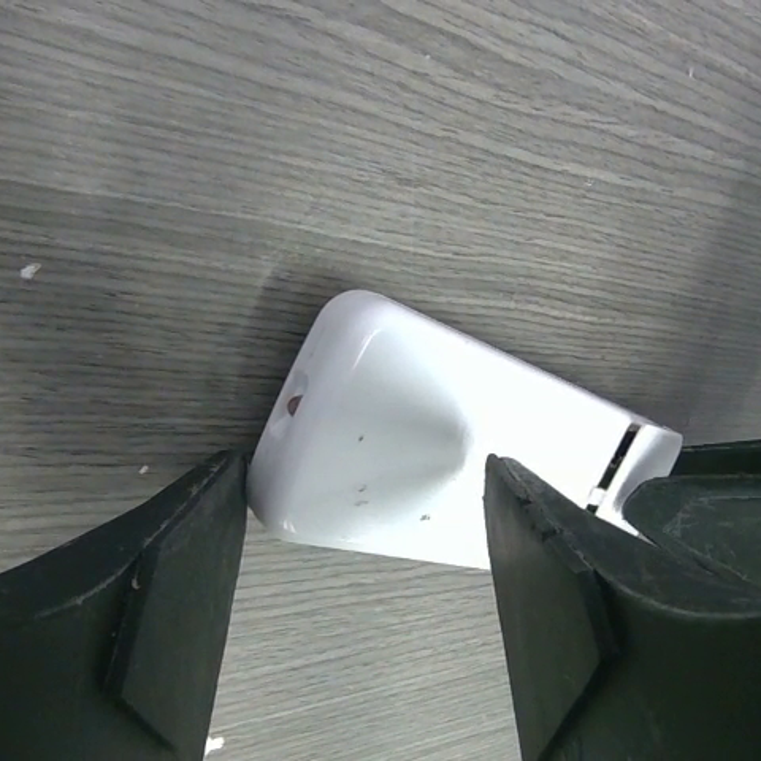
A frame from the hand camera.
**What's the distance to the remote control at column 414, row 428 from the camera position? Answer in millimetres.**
about 149 mm

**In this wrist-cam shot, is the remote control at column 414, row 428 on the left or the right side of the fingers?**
right

